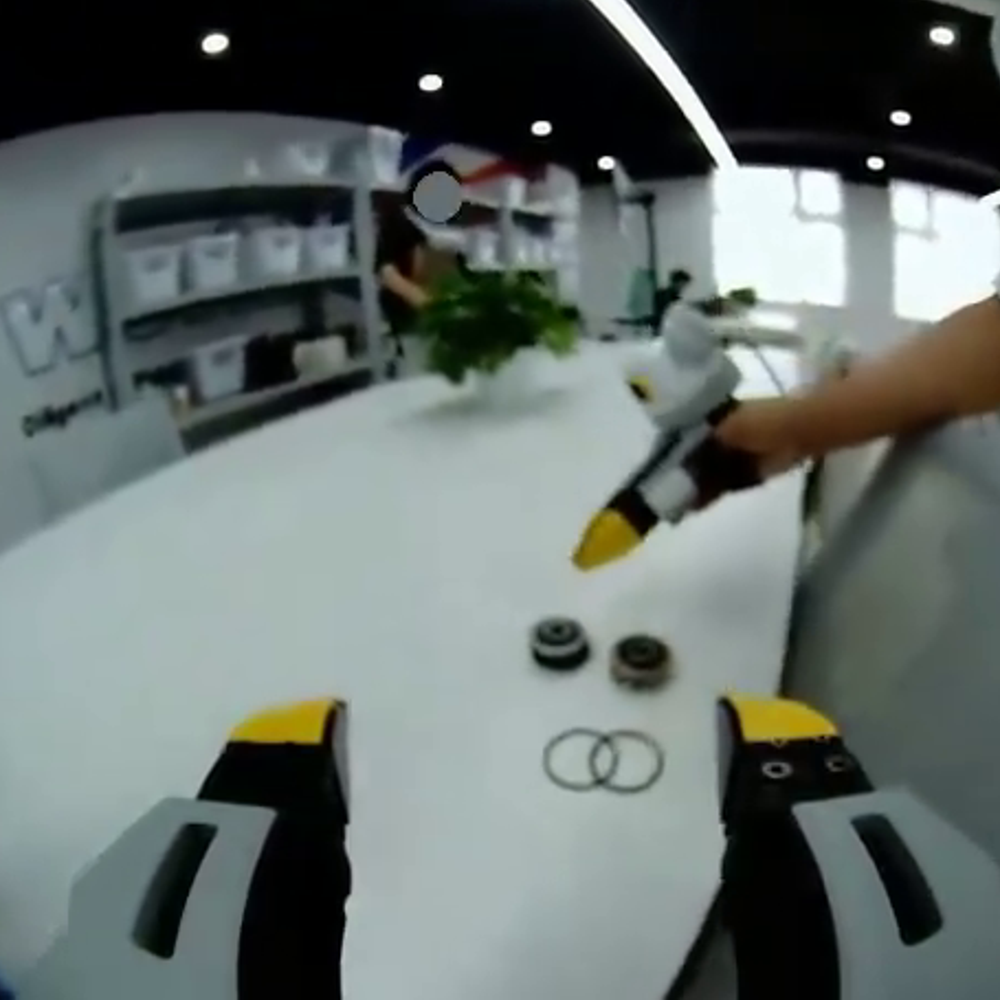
Can you tell how far the plant near (480,319) is from the camera?
a: 87 cm
b: 130 cm
Answer: a: 87 cm
14 cm wide hole, the plant near (480,319) pass or not
a: No
b: Yes
Answer: a: No
